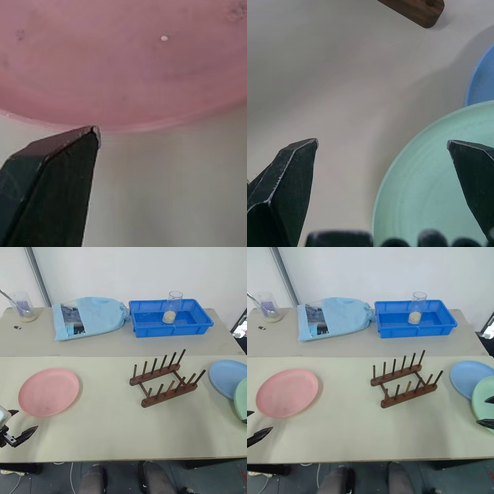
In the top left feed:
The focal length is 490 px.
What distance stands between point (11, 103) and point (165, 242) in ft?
0.238

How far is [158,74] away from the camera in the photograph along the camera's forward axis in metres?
0.165

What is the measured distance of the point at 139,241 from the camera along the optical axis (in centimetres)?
15.5

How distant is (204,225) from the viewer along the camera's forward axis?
0.489 ft

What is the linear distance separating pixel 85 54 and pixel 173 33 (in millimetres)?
33

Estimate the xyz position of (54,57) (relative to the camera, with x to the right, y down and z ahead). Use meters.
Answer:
(-0.024, -0.024, 0.183)

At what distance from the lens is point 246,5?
0.534 feet

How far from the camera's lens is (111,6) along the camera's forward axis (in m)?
0.183

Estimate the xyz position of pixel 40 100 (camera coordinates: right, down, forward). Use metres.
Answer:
(-0.028, -0.008, 0.177)

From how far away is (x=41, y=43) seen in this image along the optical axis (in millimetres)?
188

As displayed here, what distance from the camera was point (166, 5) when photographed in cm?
17.5

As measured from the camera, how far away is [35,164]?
8.0cm

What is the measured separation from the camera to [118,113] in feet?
0.533

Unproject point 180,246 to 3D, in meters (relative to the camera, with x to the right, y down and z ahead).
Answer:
(0.018, 0.038, 0.150)
